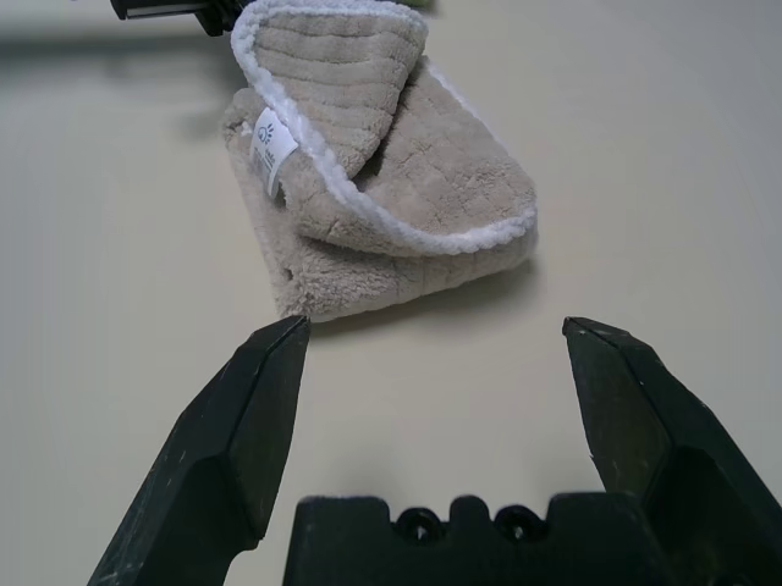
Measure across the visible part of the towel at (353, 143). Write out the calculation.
True size ≈ 13.0 cm
Endpoints: (237, 181), (467, 107)
Apparent size = √((467 - 237)² + (181 - 107)²) = 242 px
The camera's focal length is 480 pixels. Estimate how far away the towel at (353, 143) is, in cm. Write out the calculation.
Depth = focal length · true size / apparent size = 480 · 13.0 / 242 = 25.8 cm
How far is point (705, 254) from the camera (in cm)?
28.5
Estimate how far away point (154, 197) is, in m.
0.241
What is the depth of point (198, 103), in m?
0.293
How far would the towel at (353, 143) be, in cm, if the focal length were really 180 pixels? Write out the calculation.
Depth = focal length · true size / apparent size = 180 · 13.0 / 242 = 9.7 cm
